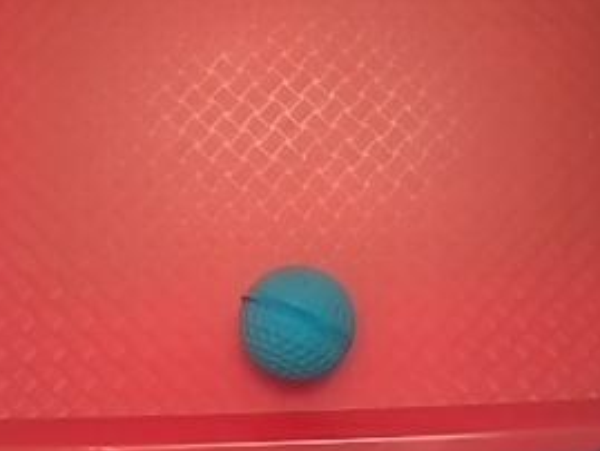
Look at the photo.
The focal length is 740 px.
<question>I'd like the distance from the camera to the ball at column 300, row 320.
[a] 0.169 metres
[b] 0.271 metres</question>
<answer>[b]</answer>
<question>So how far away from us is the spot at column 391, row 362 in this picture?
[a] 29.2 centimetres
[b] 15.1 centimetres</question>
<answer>[a]</answer>
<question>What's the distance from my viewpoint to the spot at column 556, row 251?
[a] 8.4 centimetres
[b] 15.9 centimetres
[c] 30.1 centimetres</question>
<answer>[c]</answer>
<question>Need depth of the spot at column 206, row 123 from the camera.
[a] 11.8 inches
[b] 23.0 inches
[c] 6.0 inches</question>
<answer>[a]</answer>
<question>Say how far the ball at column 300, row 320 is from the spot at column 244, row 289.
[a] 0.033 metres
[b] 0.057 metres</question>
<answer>[a]</answer>
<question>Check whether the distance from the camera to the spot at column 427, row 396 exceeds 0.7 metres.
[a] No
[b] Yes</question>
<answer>[a]</answer>
